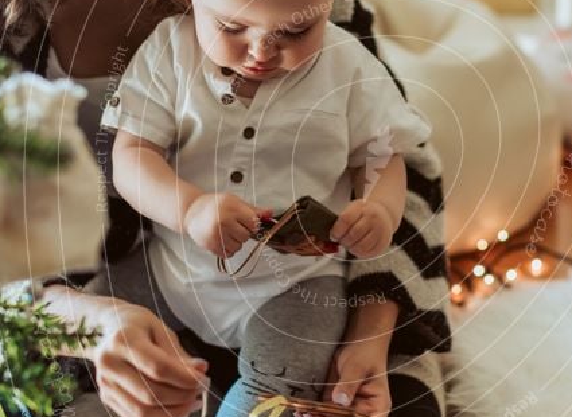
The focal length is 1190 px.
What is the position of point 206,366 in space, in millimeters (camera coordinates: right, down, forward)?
(-44, 89, 670)

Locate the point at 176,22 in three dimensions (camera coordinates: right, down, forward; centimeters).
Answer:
(-6, -10, 64)

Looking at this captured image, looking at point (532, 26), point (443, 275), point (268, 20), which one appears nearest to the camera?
point (268, 20)

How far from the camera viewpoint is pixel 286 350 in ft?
2.18

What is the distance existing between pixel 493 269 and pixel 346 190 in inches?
9.1

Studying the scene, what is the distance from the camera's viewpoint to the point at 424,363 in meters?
0.72

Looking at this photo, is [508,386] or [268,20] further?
[508,386]

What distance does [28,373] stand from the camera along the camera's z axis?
0.70 meters

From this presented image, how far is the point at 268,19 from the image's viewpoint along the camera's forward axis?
2.00 ft

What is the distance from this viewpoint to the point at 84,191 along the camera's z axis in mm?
678

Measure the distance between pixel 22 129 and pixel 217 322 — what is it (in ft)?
0.51

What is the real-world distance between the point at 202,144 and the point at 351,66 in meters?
0.09

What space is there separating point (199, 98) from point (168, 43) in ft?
0.12

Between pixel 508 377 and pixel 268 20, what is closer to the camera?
pixel 268 20

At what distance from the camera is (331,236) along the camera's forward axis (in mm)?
649

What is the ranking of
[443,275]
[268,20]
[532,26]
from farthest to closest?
[532,26]
[443,275]
[268,20]

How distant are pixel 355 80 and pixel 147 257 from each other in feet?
0.51

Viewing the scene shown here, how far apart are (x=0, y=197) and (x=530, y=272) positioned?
0.38 m

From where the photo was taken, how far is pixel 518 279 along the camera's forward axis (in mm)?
852

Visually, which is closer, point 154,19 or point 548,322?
point 154,19

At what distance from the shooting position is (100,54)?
2.19ft

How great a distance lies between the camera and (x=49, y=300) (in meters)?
0.69

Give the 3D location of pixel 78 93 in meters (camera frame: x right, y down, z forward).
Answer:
(-0.12, -0.06, 0.67)
